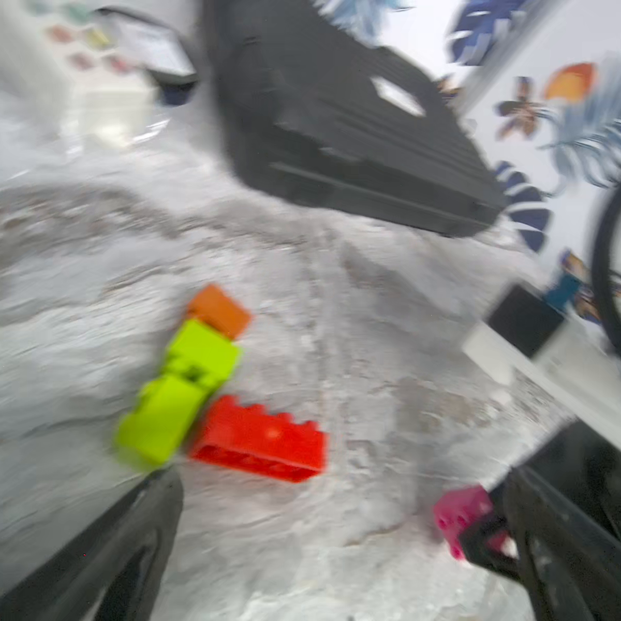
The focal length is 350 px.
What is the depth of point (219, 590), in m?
0.16
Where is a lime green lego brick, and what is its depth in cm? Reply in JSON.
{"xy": [152, 430], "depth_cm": 14.4}
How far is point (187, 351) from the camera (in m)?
0.17
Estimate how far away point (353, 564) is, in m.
0.19
